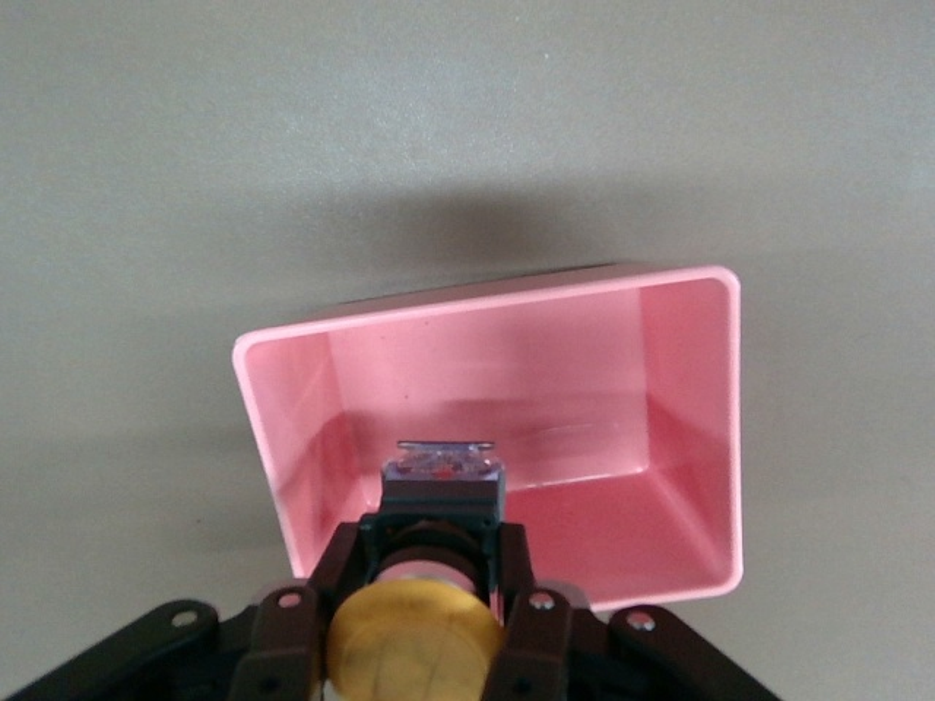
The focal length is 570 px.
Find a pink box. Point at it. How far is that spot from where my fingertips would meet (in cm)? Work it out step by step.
Where the fingertips would meet: at (434, 558), depth ≈ 16.4 cm
Pink box: at (599, 373), depth ≈ 23.9 cm
Ahead = object depth − fingertip depth = 23.9 − 16.4 = 7.5 cm
Right of the fingertips ≈ 6.5 cm
Down from the fingertips ≈ -5.1 cm
Distance = √(ahead² + right² + down²) = √(7.5² + 6.5² + (-5.1)²) = 11.2 cm
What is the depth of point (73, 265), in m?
0.225
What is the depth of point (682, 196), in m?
0.222
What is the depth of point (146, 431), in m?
0.245
